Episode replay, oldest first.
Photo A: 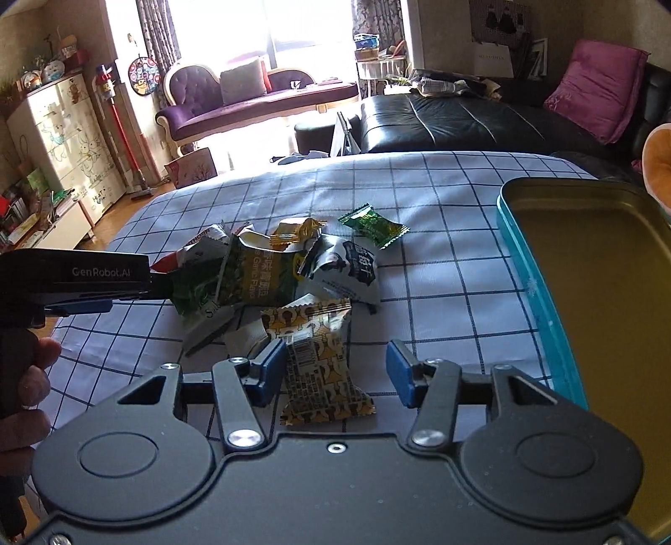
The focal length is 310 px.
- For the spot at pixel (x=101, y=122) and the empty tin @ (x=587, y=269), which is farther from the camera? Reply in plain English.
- The farther one is the spot at pixel (x=101, y=122).
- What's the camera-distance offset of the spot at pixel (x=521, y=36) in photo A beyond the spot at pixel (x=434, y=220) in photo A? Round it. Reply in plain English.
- That's about 1.2m.
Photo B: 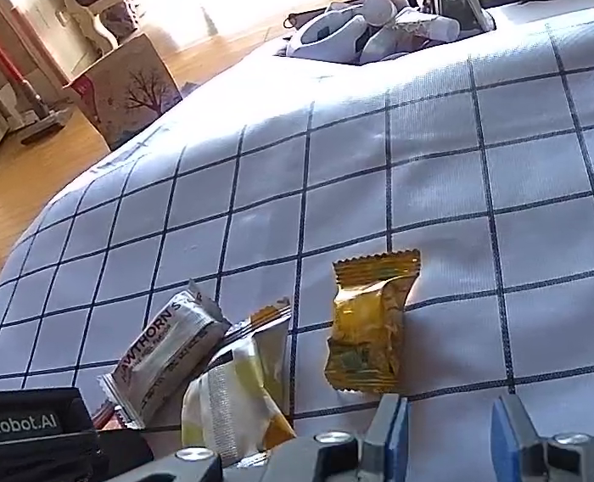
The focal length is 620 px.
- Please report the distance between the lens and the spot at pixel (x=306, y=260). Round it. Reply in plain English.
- It's 0.3m away.
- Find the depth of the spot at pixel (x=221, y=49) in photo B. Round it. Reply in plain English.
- Roughly 2.3m from the viewpoint.
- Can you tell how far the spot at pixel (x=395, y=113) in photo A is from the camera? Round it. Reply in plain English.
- About 1.4m.
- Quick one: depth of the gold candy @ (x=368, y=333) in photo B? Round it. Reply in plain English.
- I'd say 0.2m.
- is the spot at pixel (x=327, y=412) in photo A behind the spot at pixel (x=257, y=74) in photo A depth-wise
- no
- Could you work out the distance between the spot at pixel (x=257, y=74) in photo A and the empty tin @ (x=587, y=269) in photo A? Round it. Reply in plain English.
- Estimated: 2.7m.
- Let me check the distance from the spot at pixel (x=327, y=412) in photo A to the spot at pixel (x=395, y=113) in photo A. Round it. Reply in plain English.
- ~1.5m
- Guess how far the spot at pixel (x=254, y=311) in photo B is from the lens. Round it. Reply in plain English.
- That's 0.3m.
